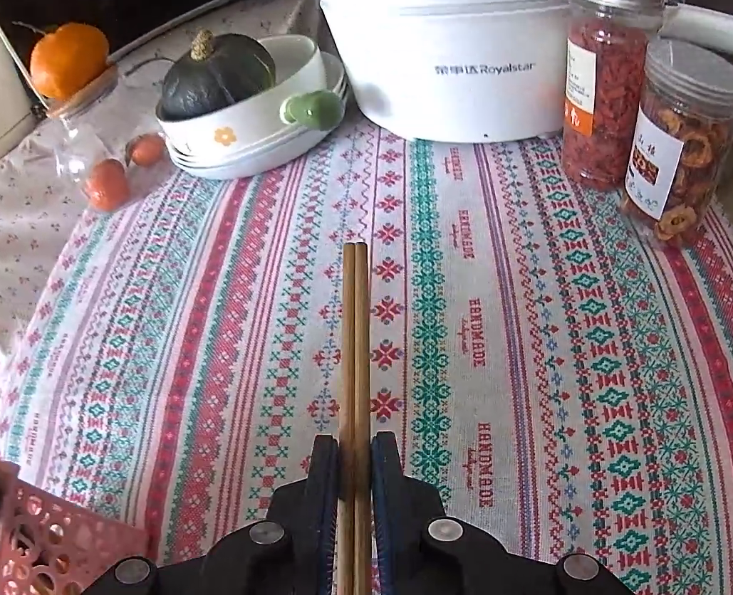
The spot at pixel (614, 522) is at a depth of 6 in.
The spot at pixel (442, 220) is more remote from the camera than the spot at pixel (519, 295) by 2 in.
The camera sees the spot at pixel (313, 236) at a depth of 12 in.
